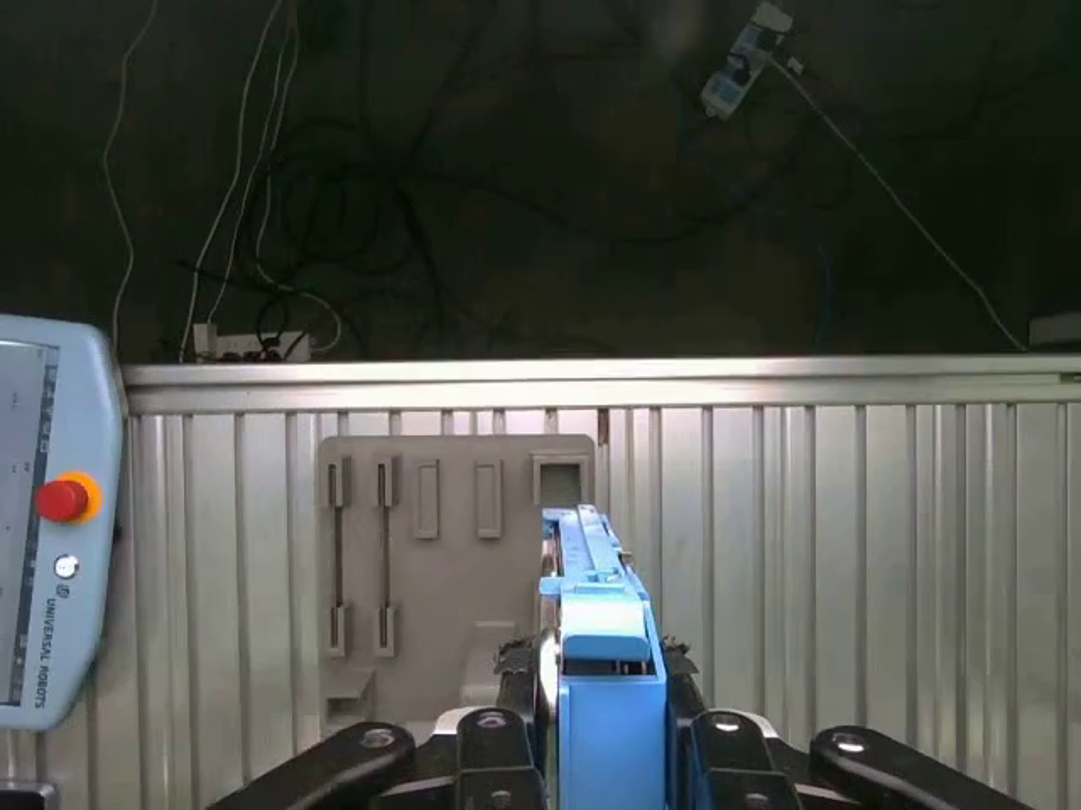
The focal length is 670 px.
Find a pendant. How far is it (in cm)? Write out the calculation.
Location: (53, 574)
Edges: (61, 323), (61, 719)
Size in pixels = 719 − 323 = 396 px
True size ≈ 28.6 cm
Distance from the camera = focal length × true size ÷ size in pixels = 670 × 28.6 ÷ 396 = 48.4 cm
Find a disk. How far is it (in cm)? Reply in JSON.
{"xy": [602, 640], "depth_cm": 13.3}
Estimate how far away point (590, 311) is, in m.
1.350
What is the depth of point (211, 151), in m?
1.349
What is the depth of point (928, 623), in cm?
51.8
